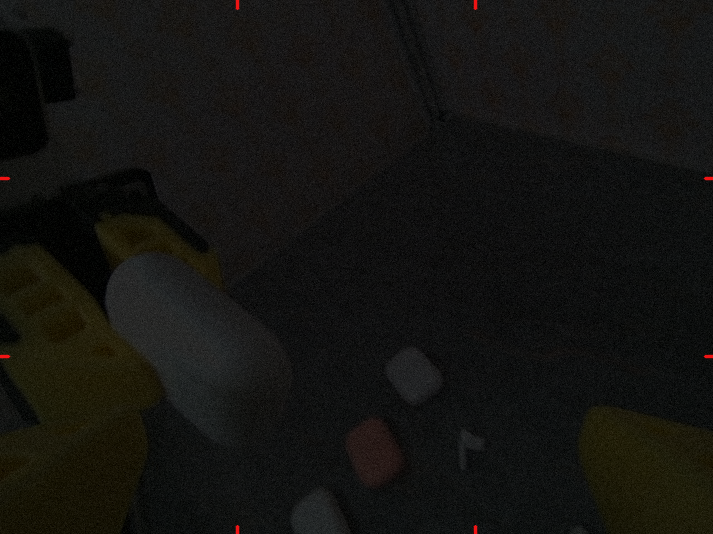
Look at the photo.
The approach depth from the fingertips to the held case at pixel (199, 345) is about two centimetres.
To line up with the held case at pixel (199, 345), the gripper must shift left.
